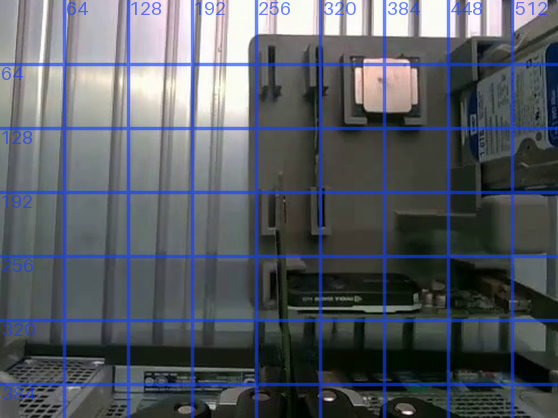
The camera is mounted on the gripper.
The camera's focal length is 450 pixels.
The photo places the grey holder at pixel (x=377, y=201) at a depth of 35.5 centimeters.
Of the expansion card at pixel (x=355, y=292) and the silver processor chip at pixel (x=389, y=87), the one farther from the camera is the silver processor chip.
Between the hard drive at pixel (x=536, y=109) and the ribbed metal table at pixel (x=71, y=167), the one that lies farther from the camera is the ribbed metal table.
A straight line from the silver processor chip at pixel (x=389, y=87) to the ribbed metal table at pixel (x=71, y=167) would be 25.5 centimeters long.
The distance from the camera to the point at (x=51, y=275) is 34.1 centimeters.
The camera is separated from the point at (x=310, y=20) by 36.2 centimeters.
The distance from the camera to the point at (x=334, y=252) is 35.1 centimeters.
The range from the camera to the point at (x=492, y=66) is 30.9 centimeters.
